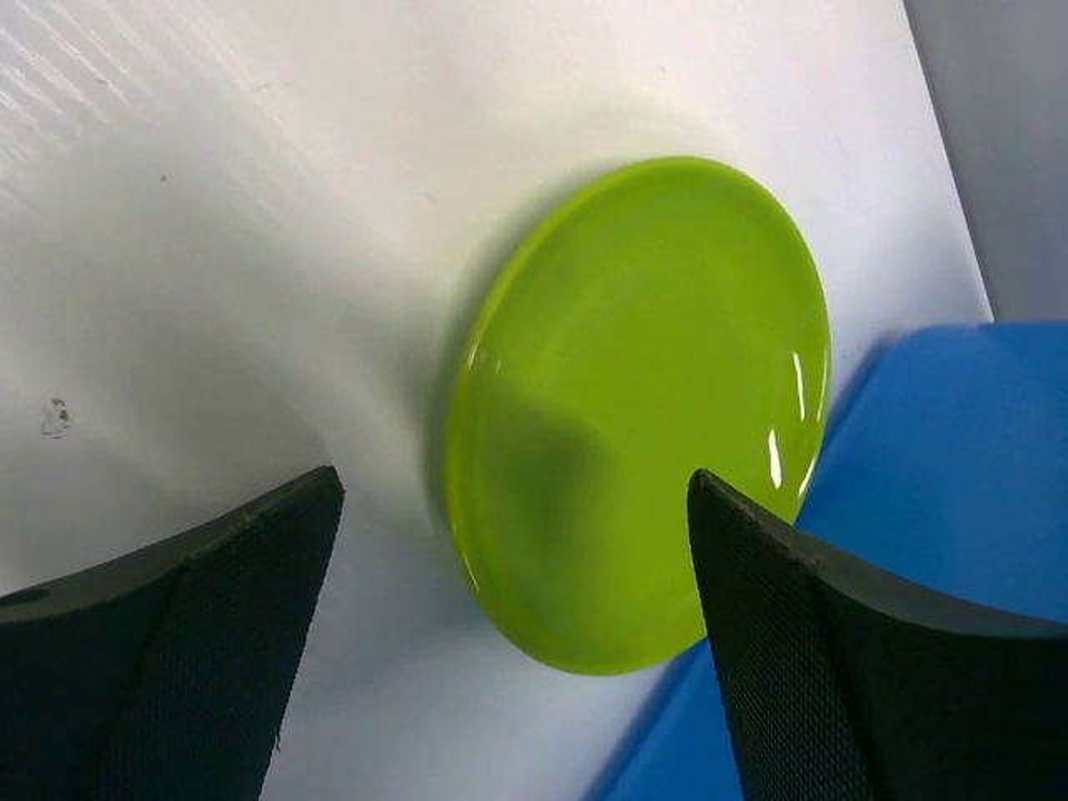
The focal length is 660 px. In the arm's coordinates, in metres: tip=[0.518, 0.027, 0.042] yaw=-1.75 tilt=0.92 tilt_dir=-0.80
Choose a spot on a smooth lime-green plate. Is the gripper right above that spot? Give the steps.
Smooth lime-green plate: pixel (643, 409)
Going straight down, the gripper lands at: (476, 467)
Offset right in the picture ≈ 0.061 m
Offset up in the picture ≈ 0.008 m
Picture right, in the arm's axes = (cos(yaw), sin(yaw)) = (cos(-1.75), sin(-1.75)) = (-0.178, -0.984)
Picture up, in the arm's axes = (-sin(yaw), cos(yaw)) = (0.984, -0.178)
Move = offset right × picture right + offset up × picture up = 0.061 × (-0.178, -0.984) + 0.008 × (0.984, -0.178) = (-0.003, -0.061) m
Goal = tip + move = (0.518, 0.027) + (-0.003, -0.061) = (0.515, -0.034) m
Distance to move = √((-0.003)² + (-0.061)²) = 0.061 m
Lined up (within 0.02 m)? 0.061 ≥ 0.02, so no
